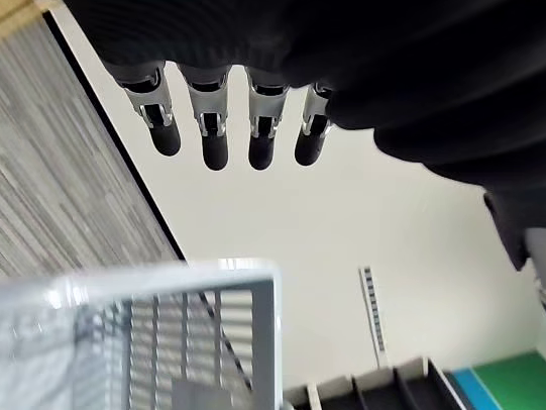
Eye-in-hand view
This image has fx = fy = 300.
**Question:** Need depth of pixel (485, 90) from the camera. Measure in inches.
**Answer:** approx. 3 in

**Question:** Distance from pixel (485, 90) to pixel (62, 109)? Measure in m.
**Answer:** approx. 1.47 m

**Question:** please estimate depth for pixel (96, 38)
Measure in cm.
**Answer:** approx. 8 cm

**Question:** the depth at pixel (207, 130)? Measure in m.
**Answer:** approx. 0.18 m

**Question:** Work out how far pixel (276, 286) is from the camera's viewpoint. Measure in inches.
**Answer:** approx. 10 in

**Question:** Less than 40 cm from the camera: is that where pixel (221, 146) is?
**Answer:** yes

